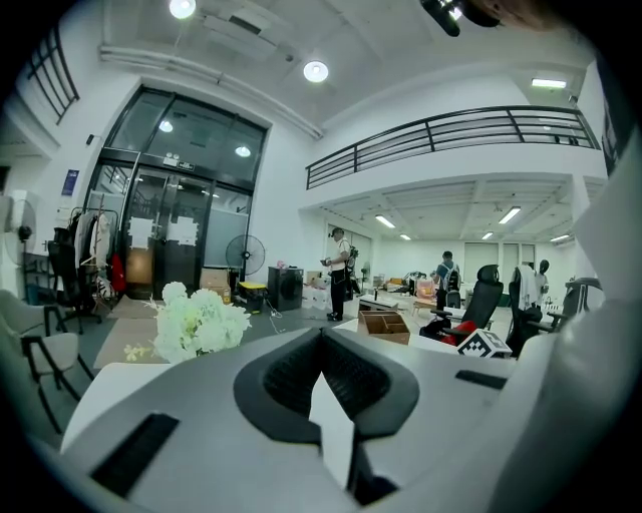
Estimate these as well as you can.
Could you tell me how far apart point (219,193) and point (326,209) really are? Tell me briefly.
Best guess: 348 cm.
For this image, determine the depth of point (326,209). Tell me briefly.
It's roughly 539 cm from the lens.
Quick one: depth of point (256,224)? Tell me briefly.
364 cm or so.
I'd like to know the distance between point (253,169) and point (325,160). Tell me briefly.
My estimate is 212 cm.
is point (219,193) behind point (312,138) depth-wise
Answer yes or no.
No
